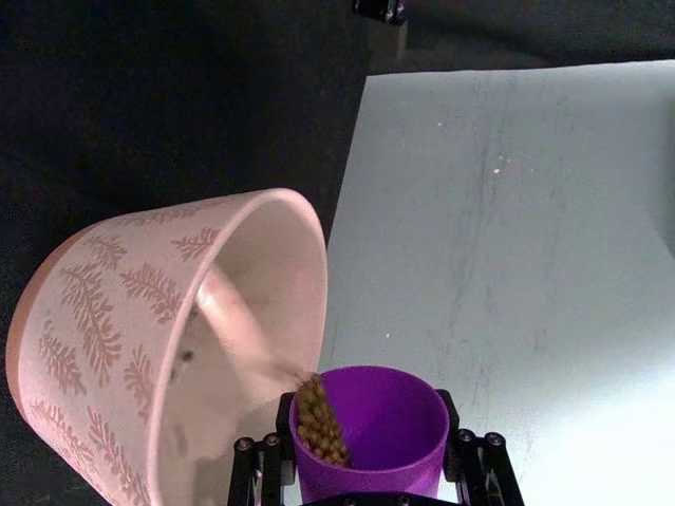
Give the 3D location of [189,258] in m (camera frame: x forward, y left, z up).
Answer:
(0.118, 0.042, -0.001)

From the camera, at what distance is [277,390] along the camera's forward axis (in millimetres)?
222

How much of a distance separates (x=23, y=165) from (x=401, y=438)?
170 mm

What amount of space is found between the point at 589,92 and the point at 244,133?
0.752m

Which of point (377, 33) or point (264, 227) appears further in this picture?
point (377, 33)

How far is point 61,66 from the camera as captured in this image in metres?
0.151

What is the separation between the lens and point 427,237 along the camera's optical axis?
0.756 m

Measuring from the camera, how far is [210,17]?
0.738ft

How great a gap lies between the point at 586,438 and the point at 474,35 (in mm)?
686

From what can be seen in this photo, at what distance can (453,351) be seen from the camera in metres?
0.693

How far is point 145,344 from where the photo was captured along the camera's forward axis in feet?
0.357

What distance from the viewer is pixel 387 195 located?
2.617 feet

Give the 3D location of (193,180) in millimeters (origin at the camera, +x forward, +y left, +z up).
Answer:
(232, 80, 41)

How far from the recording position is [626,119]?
2.411 feet

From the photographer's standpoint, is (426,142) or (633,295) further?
(426,142)

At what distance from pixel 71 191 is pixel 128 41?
0.070 m

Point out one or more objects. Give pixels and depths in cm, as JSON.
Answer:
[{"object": "cup", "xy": [369, 424], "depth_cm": 16.5}, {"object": "bowl", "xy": [116, 318], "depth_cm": 11.8}]

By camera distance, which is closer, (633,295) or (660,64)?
(633,295)
